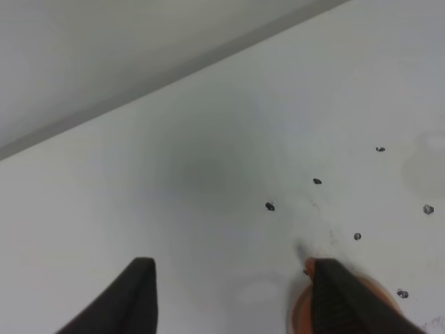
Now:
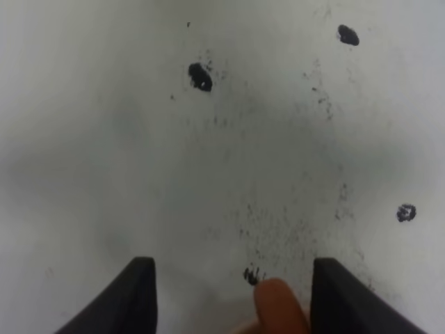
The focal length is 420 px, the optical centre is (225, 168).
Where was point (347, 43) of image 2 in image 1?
[318, 184]
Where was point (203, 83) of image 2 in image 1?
[271, 208]
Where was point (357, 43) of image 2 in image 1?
[321, 183]
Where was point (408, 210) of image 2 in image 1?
[356, 236]
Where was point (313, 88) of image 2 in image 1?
[310, 201]
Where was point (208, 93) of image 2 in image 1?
[273, 211]
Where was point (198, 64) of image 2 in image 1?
[268, 202]
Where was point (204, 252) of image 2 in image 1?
[286, 266]
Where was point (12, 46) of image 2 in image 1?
[208, 211]
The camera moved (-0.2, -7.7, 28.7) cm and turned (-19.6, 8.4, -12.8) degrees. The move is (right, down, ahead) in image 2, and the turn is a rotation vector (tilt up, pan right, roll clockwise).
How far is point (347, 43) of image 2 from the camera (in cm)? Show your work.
Match in image 1: (318, 184)
Lens distortion: small
Without the rotation = (318, 184) rotated by (19.6, -8.4, 12.8) degrees = (268, 53)
Parallax in x = 268 - 347 = -79 px
Pixels from centre = 268 - 225 = 43 px
Depth = (focal length × move right - pixels from centre × move ahead) / parallax = (420 × (-0.2) - 43 × 28.7) / (-79) = (-84 - 1234.1) / (-79) = -1318.1 / (-79) = 16.7 cm
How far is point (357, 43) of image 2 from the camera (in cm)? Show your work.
Match in image 1: (321, 183)
Lens distortion: small
Without the rotation = (321, 183) rotated by (19.6, -8.4, 12.8) degrees = (271, 52)
Parallax in x = 271 - 357 = -86 px
Pixels from centre = 271 - 225 = 46 px
Depth = (focal length × move right - pixels from centre × move ahead) / parallax = (420 × (-0.2) - 46 × 28.7) / (-86) = (-84 - 1320.2) / (-86) = -1404.2 / (-86) = 16.3 cm
